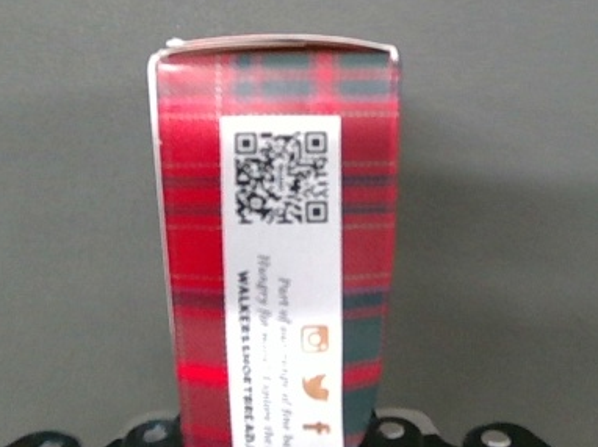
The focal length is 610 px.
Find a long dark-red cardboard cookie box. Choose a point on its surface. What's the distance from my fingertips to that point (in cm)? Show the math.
Where the fingertips would meet: at (278, 376), depth ≈ 16.3 cm
Long dark-red cardboard cookie box: at (276, 269), depth ≈ 10.1 cm
Ahead = object depth - fingertip depth = 10.1 - 16.3 = -6.2 cm
Right of the fingertips ≈ 0.4 cm
Down from the fingertips ≈ -3.8 cm
Straight-line distance = √(ahead² + right² + down²) = √((-6.2)² + 0.4² + (-3.8)²) = 7.3 cm
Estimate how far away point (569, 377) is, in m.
0.253
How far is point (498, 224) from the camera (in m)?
0.240
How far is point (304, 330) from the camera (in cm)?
10.3
